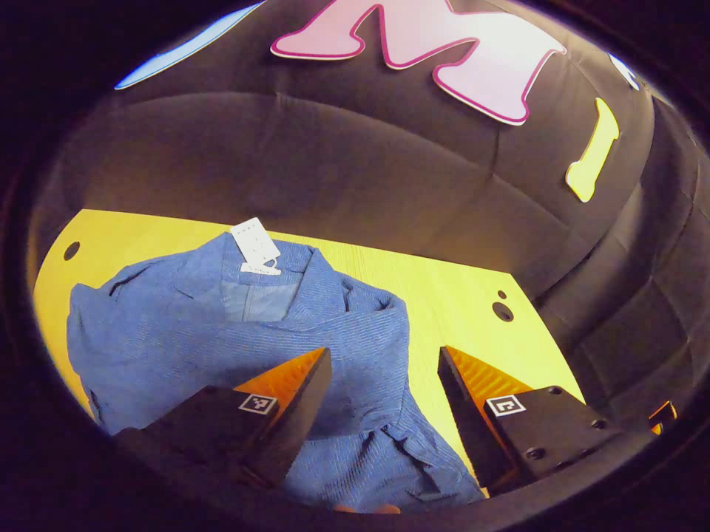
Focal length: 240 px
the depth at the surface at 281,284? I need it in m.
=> 0.323 metres
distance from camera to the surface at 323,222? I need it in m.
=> 0.385 metres
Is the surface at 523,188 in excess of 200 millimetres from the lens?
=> yes
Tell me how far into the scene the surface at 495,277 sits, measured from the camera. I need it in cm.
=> 50.1 centimetres
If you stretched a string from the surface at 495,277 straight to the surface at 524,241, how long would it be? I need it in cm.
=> 12.5 centimetres
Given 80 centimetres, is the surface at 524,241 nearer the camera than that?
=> yes
